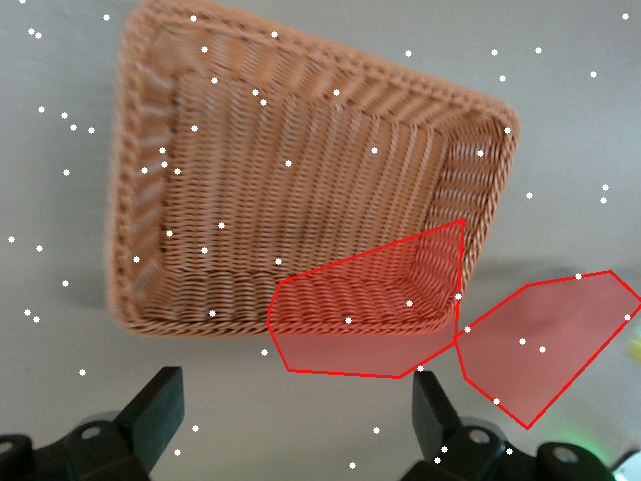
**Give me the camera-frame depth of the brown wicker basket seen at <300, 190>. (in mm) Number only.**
371

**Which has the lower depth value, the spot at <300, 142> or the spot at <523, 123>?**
spot at <300, 142>

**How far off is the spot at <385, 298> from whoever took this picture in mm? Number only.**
430

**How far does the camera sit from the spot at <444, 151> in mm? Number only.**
413

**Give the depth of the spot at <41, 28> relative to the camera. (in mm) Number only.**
264

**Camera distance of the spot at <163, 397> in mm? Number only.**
131

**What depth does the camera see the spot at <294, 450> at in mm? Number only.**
509

